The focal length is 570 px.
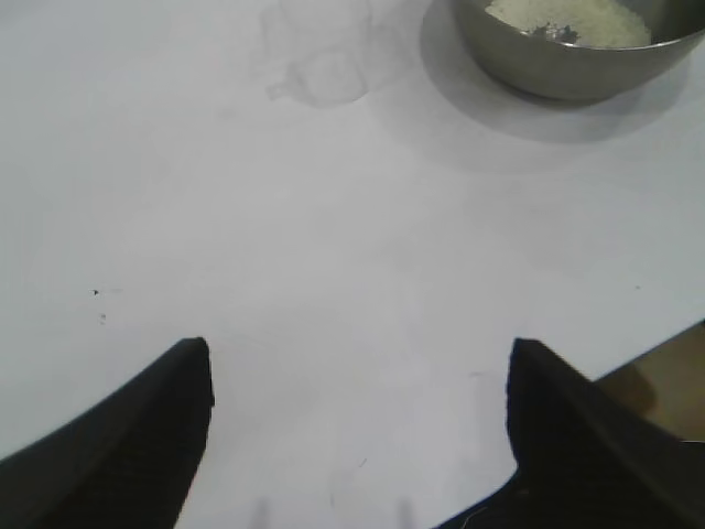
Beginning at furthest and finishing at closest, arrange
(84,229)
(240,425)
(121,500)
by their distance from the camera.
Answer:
(84,229)
(240,425)
(121,500)

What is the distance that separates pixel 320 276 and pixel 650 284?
0.212m

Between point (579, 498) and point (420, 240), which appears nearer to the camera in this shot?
point (579, 498)

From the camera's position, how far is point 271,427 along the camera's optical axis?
13.04 inches

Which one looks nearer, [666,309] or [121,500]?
[121,500]

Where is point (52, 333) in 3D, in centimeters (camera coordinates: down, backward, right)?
(5.3, -36.5, -19.6)

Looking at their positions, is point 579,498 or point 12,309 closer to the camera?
point 579,498

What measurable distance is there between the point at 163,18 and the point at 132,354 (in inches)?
12.06

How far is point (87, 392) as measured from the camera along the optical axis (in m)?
0.346

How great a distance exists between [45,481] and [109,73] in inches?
18.52

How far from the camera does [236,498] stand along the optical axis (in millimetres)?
314

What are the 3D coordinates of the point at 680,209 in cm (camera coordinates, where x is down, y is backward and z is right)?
(-2.7, -39.0, 21.8)

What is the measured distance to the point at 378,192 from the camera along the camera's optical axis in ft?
1.334

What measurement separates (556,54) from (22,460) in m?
0.362

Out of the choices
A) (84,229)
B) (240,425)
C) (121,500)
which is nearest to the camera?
(121,500)

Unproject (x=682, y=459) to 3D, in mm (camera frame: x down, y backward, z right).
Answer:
(28, -77, 43)

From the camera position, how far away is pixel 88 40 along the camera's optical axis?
0.493 meters

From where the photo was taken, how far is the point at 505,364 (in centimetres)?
34.4

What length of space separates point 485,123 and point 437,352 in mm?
184

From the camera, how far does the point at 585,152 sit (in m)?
0.416

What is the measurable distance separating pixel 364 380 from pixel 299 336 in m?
0.050

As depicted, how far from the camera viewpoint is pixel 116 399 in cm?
9.3

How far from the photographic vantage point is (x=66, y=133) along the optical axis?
44.4 cm
